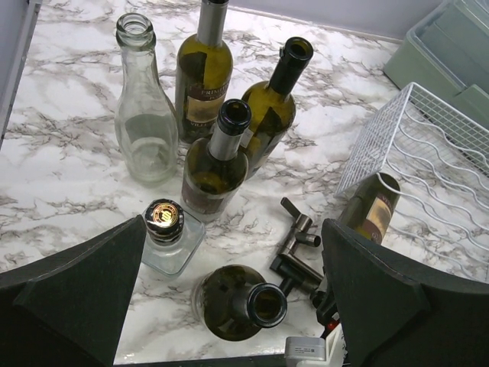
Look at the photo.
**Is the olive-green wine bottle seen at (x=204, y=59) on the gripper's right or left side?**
For the olive-green wine bottle seen at (x=204, y=59), it's left.

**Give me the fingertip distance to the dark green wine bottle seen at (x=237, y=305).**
Something like 11.5cm.

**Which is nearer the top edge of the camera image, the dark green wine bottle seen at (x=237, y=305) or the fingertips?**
The fingertips are closer to the top edge than the dark green wine bottle seen at (x=237, y=305).

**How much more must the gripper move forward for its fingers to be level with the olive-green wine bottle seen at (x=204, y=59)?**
27.5cm from the fingertips.

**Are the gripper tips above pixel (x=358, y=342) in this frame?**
Yes.

